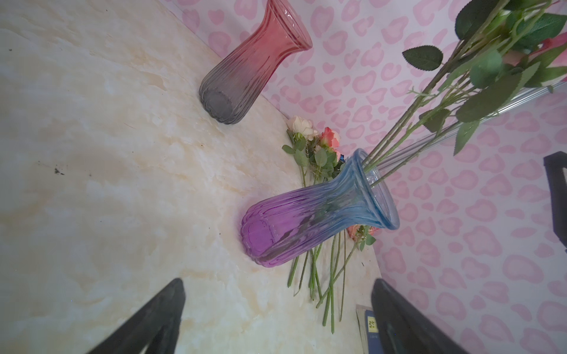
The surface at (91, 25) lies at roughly 29.4cm from the camera.
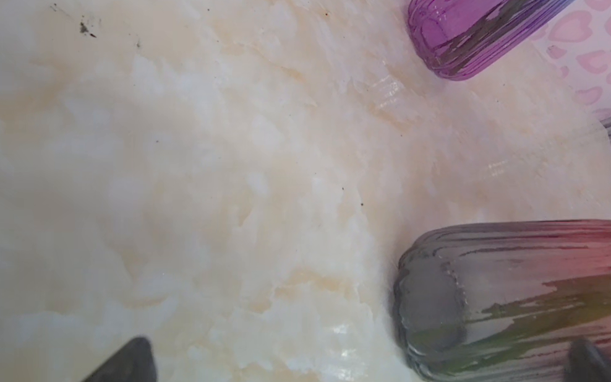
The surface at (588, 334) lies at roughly 20.6cm from the camera.
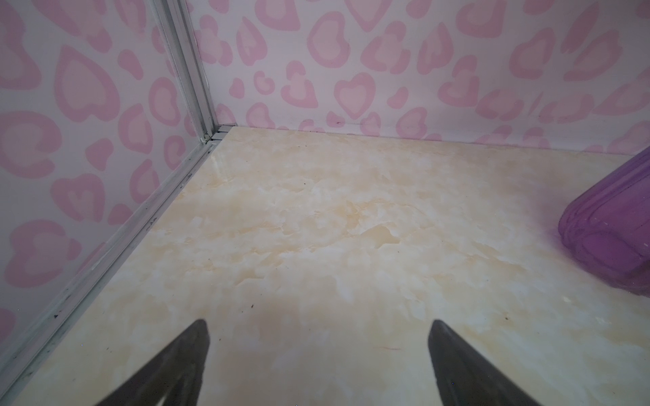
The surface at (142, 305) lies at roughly 20.3cm from the camera.
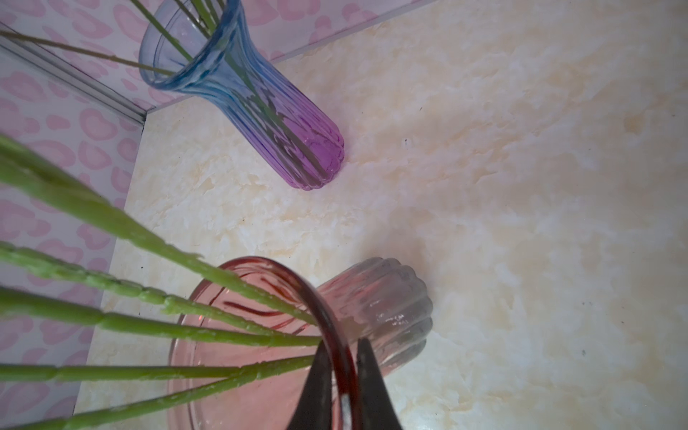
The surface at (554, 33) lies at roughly 28.9cm from the camera.
